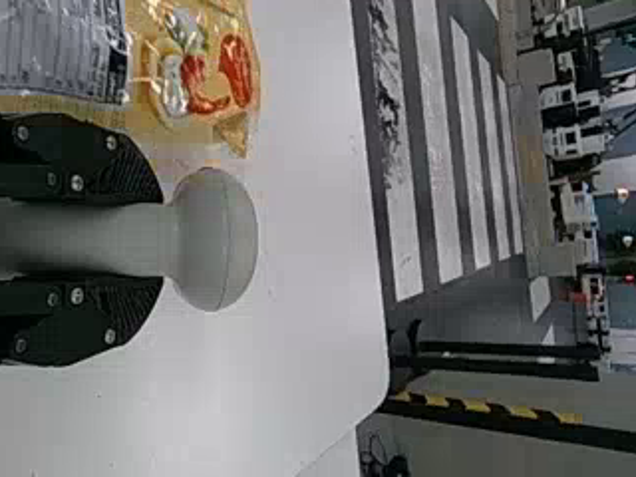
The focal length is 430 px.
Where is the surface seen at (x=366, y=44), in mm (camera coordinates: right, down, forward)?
(263, -1054, 2348)

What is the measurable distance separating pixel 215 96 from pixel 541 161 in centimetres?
768.4

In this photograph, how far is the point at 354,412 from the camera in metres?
0.476

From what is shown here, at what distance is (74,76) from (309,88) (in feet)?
0.954

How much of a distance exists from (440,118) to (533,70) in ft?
11.680

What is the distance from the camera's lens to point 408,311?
2.514 m

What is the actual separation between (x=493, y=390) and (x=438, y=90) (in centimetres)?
218.1

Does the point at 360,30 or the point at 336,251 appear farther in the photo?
the point at 360,30

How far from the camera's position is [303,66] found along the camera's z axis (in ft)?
1.458

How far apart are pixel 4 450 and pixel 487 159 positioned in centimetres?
480.2

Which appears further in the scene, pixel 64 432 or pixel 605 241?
pixel 605 241

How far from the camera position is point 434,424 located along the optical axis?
6.917 ft

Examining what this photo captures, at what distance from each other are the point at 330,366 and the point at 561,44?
8967mm

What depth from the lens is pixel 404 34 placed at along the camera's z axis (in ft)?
9.247

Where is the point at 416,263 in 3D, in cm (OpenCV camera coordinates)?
(59.8, 15.2, 266.6)

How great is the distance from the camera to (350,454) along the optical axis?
1.796 feet

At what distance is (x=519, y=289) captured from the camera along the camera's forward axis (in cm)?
537.0

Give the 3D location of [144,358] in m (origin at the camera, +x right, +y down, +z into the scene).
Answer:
(-0.111, 0.077, 0.271)

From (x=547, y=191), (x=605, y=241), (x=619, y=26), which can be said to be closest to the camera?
(x=619, y=26)

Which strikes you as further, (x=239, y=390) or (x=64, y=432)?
(x=239, y=390)

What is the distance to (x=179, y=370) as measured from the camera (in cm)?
29.3

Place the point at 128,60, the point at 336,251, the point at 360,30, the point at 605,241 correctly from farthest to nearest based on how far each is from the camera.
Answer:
the point at 605,241
the point at 360,30
the point at 336,251
the point at 128,60

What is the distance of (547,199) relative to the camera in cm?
702.2
